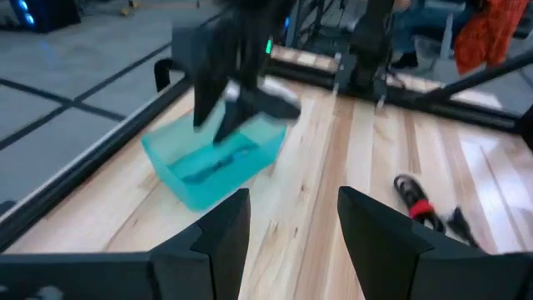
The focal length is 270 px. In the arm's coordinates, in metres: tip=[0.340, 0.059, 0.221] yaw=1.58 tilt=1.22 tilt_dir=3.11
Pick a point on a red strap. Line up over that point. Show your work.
Red strap: pixel (422, 207)
Spot straight below the gripper: below the picture
Offset right in the picture ≈ 0.229 m
Offset up in the picture ≈ 0.170 m
Picture right, in the arm's axes = (cos(yaw), sin(yaw)) = (cos(1.58), sin(1.58)) = (-0.009, 1.000)
Picture up, in the arm's axes = (-sin(yaw), cos(yaw)) = (-1.000, -0.009)
Move = offset right · picture right + offset up · picture up = 0.229 · (-0.009, 1.000) + 0.170 · (-1.000, -0.009) = (-0.172, 0.227) m
Target = tip + move = (0.340, 0.059) + (-0.172, 0.227) = (0.168, 0.286) m
Distance to move = √((-0.172)² + 0.227²) = 0.285 m
Already lined up (within 0.02 m)? 0.285 ≥ 0.02, so no
